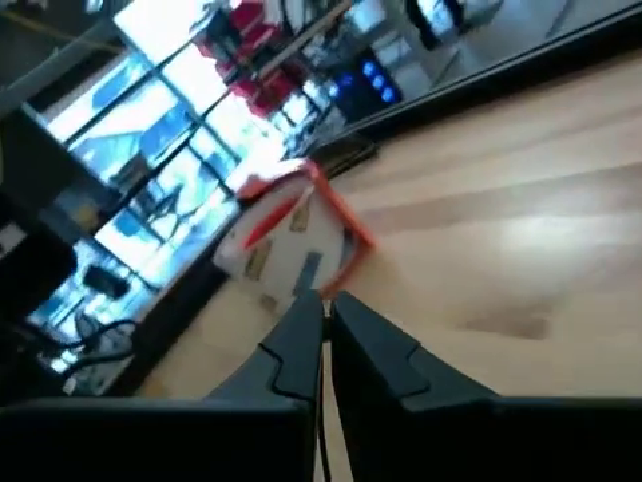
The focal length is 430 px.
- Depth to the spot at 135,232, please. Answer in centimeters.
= 328.8
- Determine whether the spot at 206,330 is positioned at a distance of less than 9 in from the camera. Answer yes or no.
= no
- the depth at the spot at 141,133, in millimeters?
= 3297
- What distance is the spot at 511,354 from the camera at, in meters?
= 0.162
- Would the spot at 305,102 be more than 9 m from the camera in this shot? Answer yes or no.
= no
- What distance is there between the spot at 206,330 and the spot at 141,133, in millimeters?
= 3345
